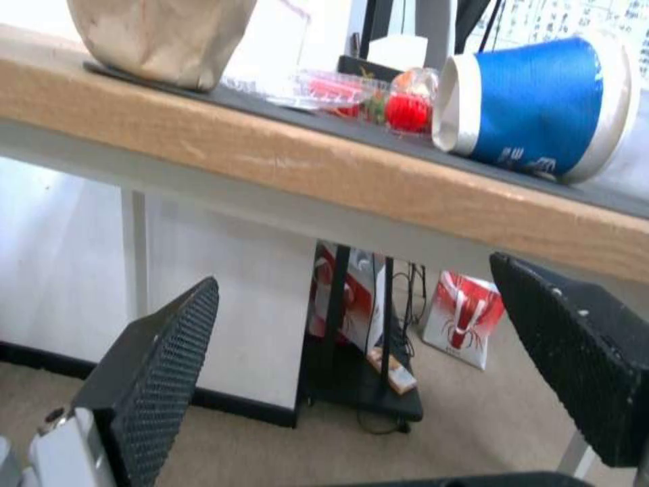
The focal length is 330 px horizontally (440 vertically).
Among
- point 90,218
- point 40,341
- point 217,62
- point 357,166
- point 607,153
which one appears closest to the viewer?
point 357,166

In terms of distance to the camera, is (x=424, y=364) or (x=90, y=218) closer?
(x=90, y=218)

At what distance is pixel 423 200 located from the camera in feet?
0.520

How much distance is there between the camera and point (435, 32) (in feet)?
4.106

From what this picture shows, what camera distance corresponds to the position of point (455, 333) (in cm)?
148.0

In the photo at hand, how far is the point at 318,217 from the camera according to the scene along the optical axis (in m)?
0.177

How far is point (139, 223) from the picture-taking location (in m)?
0.763

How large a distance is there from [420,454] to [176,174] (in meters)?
1.078

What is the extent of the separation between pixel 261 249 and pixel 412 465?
0.670 m

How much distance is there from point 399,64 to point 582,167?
51.6 centimetres

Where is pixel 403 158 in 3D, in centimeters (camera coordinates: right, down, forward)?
(3.8, -3.3, 16.1)

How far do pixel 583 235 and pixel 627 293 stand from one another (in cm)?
4.3

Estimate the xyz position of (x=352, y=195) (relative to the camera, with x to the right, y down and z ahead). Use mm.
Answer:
(13, -19, 159)

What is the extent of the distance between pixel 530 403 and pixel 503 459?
0.386 meters

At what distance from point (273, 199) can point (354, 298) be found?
3.142 feet

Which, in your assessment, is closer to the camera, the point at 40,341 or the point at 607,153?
the point at 607,153

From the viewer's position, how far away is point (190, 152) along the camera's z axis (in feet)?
0.515

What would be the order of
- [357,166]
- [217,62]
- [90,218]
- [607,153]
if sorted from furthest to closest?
[90,218] > [607,153] > [217,62] > [357,166]

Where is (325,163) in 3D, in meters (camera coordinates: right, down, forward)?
(0.000, -0.030, 0.156)

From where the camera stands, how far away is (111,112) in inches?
6.07

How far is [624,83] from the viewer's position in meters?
0.214

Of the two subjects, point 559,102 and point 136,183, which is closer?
point 136,183

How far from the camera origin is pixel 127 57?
0.175 m
